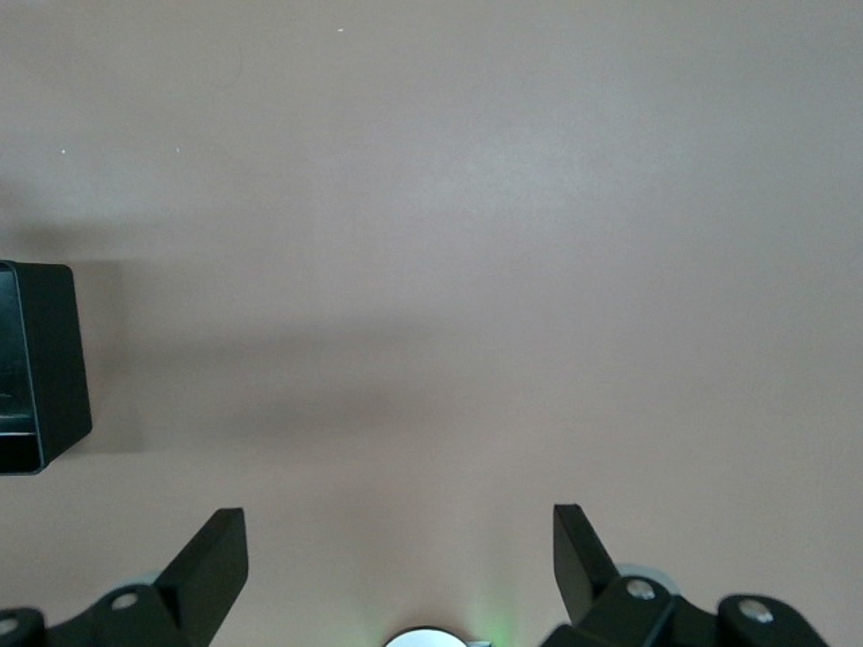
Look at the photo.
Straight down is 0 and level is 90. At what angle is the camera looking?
~9°

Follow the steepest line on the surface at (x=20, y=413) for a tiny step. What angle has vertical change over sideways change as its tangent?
~2°

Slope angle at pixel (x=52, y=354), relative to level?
~83°

